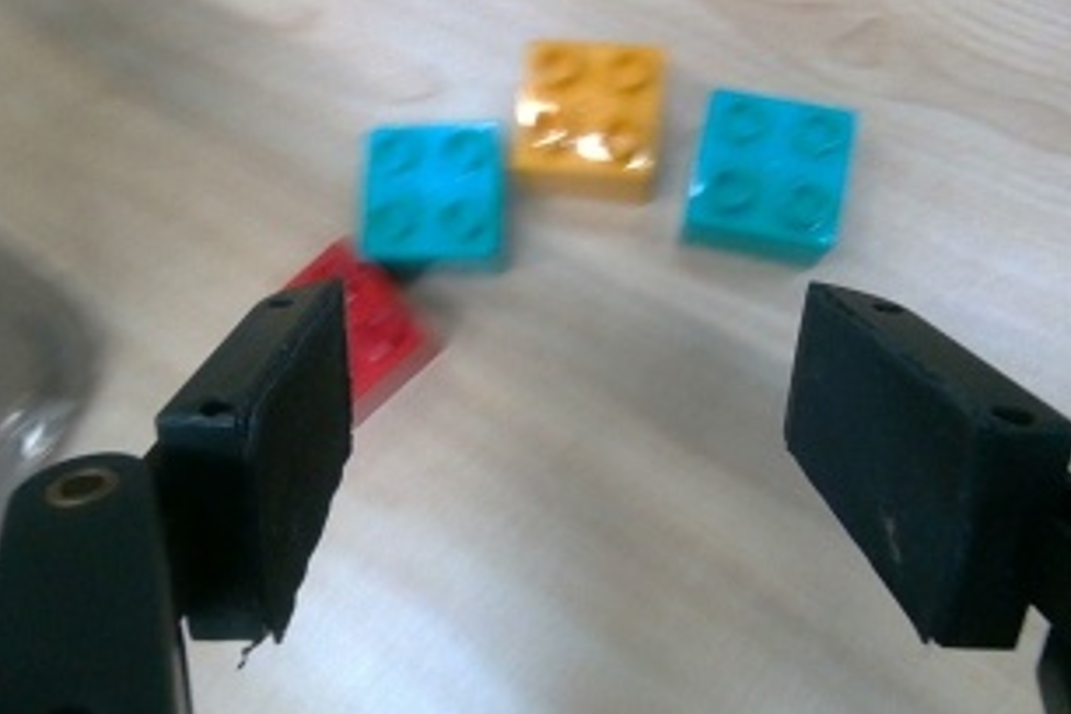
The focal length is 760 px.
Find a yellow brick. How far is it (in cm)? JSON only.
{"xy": [586, 141], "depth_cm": 17.0}
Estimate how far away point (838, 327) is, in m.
0.09
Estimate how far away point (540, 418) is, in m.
0.18
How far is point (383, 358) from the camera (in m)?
0.17
